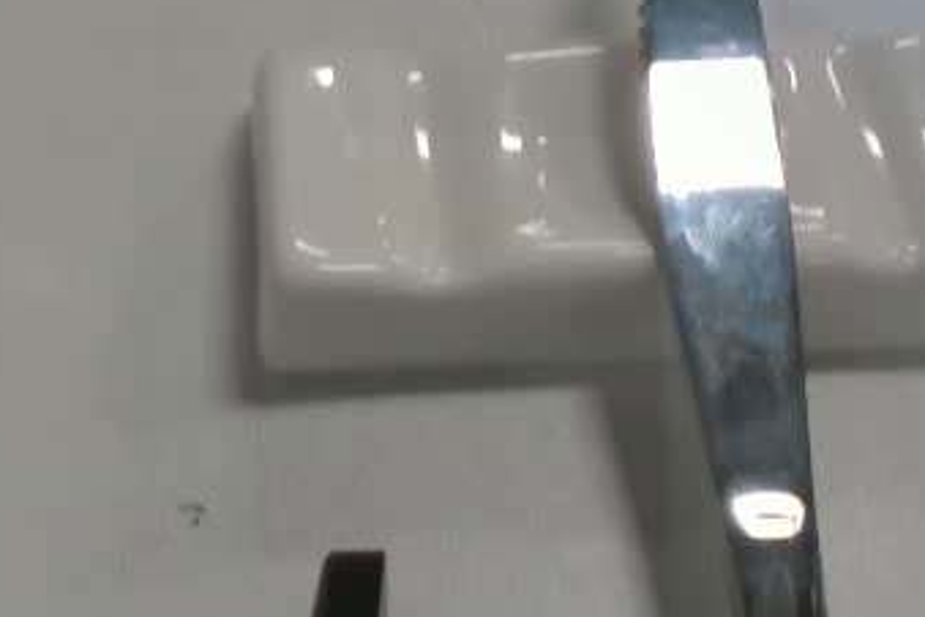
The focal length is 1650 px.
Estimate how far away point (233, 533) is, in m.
0.203
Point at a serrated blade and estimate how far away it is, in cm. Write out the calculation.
Location: (708, 99)
Edge pixels: (671, 295), (796, 281)
Size in the image = √((796 - 671)² + (295 - 281)²) = 126 px
Physical size ≈ 1.5 cm
Distance = focal length × physical size / size in the image = 1650 × 1.5 / 126 = 19.6 cm
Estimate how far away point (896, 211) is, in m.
0.210
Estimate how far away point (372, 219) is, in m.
0.204
